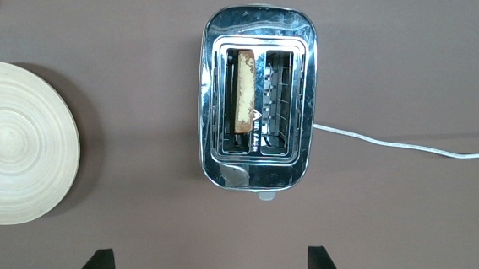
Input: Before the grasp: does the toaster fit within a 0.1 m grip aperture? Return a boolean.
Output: False
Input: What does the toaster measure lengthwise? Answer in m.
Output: 0.246 m.
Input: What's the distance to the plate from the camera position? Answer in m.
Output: 0.611 m.
